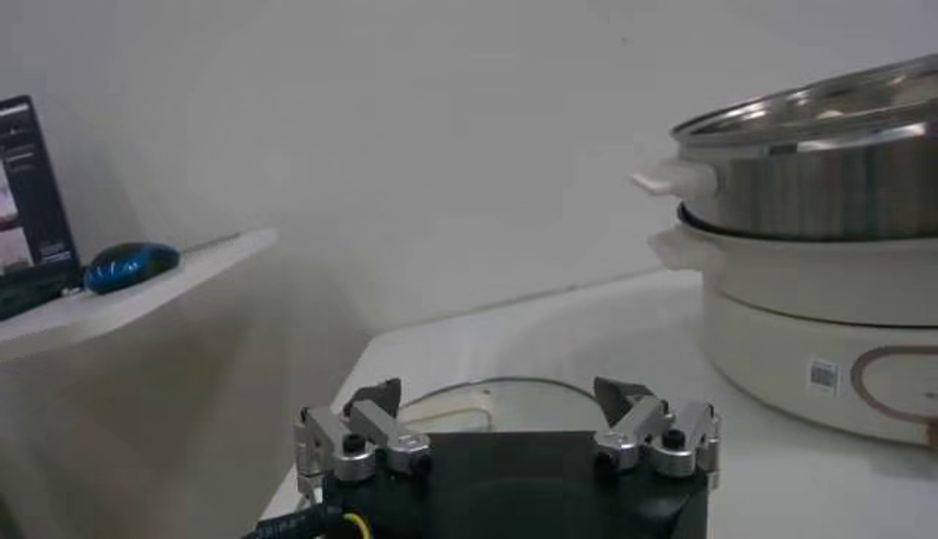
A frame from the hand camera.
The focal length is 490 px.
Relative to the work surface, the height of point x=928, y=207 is 16 centimeters.
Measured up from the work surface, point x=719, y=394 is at 0 centimeters.
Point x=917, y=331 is 9 centimeters above the work surface.
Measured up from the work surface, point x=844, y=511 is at 0 centimeters.
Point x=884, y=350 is 8 centimeters above the work surface.
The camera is 26 centimeters above the work surface.
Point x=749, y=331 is 7 centimeters above the work surface.
